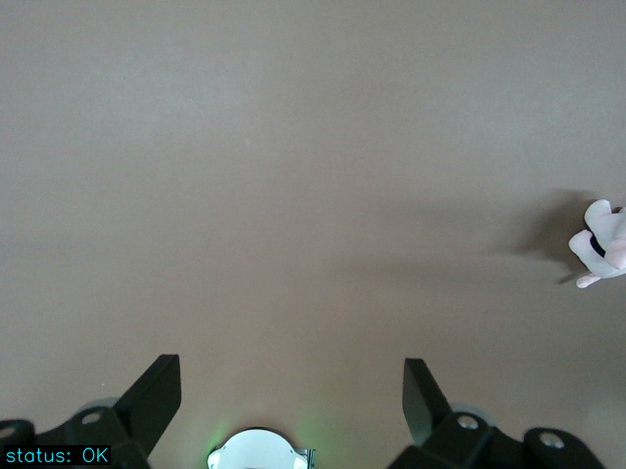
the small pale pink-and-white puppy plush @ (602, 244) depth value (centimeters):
56
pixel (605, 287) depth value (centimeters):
63
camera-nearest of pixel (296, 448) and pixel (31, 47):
pixel (31, 47)
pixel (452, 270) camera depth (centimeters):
62
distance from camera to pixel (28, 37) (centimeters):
54
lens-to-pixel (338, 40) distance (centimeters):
54
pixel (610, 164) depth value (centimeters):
58
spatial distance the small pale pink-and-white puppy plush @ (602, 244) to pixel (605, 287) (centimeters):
12
